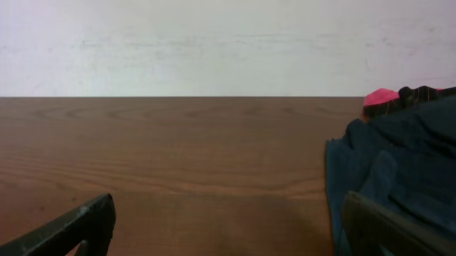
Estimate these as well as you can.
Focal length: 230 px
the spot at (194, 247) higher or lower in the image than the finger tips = lower
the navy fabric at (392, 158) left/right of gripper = right
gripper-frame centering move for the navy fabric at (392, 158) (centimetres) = 22 right / 10 down
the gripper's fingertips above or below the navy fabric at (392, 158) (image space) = below
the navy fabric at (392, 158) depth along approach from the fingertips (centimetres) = 19
